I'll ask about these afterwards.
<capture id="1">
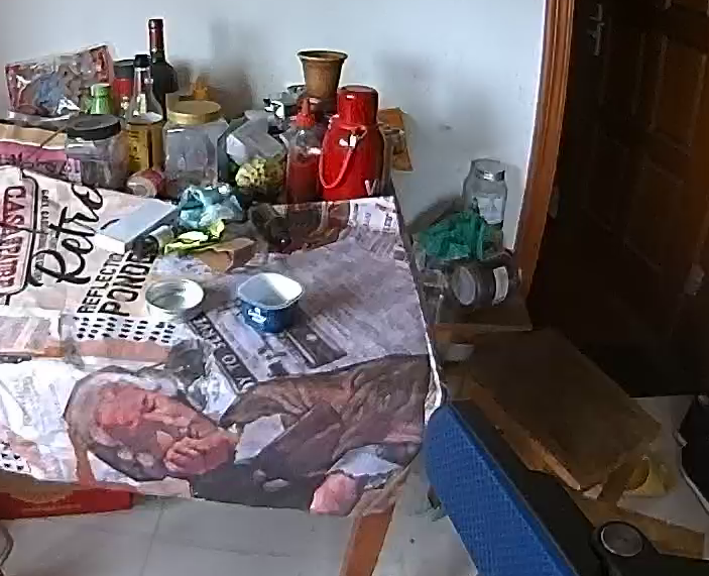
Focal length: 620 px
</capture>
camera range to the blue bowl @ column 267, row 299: 0.73 m
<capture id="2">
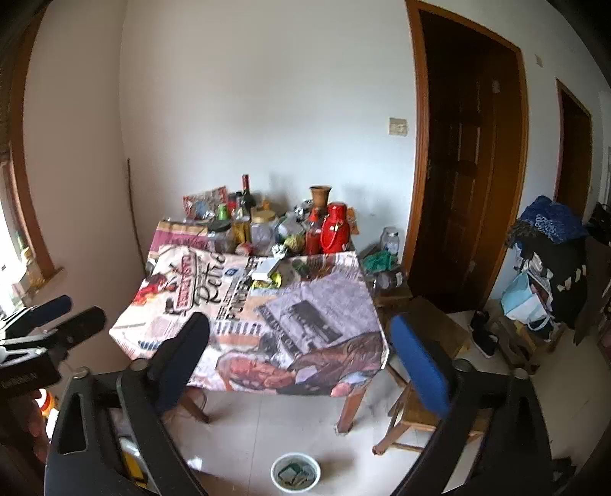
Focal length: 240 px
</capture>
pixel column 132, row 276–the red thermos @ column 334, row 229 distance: 1.14 m
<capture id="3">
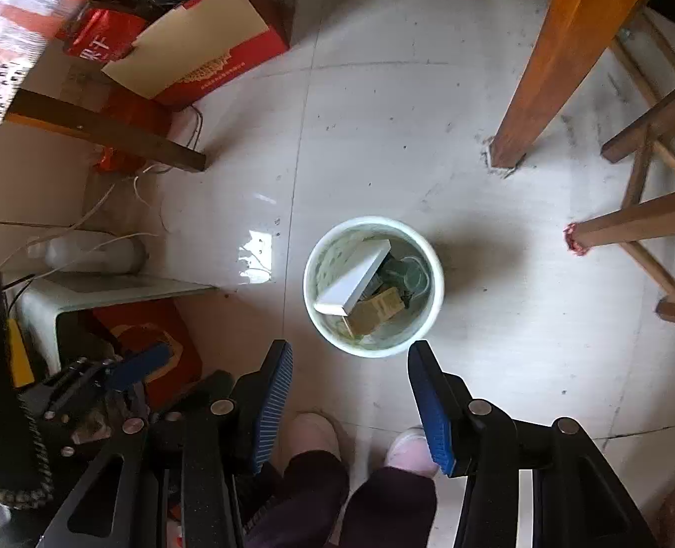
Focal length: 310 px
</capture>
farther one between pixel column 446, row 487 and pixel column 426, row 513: pixel column 446, row 487
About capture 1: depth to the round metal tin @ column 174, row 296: 0.74 m
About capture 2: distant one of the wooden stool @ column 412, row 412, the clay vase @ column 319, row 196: the clay vase
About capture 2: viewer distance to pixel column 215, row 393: 1.04 m
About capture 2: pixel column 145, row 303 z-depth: 0.63 m
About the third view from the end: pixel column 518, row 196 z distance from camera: 1.38 m
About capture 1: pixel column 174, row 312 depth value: 0.70 m
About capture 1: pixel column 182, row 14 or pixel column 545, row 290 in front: pixel column 182, row 14
